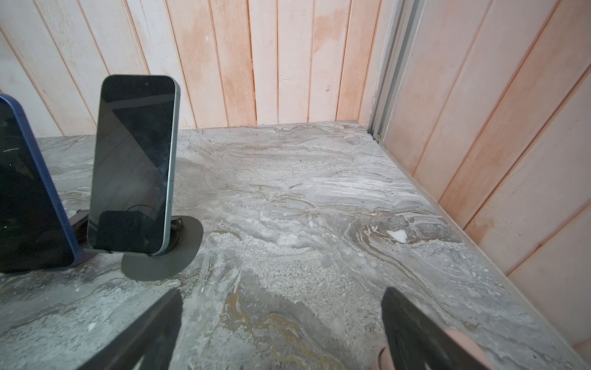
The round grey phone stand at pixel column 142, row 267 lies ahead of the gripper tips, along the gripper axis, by 3.8 in.
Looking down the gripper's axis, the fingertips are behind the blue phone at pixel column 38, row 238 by 3.4 in.
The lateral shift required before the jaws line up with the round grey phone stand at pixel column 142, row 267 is 5.6 in to the left.
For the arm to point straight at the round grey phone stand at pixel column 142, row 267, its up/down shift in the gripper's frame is 3.4 in down.
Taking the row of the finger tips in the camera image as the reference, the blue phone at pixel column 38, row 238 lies above it.
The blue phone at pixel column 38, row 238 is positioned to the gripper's left.
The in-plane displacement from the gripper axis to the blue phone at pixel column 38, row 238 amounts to 8.7 in to the left and 1.6 in down.
